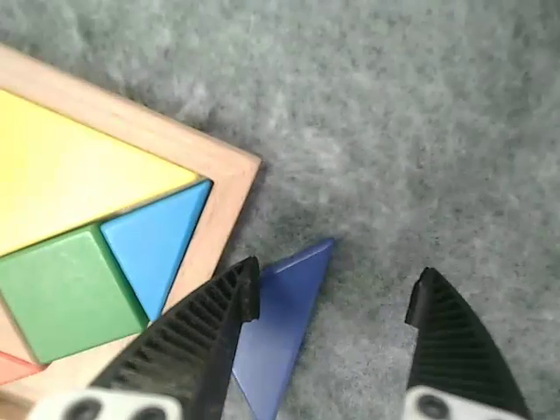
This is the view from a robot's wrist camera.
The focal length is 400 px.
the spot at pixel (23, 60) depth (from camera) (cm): 10.5
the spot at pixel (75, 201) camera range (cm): 11.4
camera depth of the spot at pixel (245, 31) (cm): 11.5
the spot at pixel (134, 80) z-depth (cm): 11.8
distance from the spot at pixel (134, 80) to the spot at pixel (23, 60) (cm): 2.8
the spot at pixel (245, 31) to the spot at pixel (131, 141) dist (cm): 4.5
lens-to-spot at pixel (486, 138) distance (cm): 12.2
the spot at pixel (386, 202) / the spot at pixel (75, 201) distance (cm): 9.3
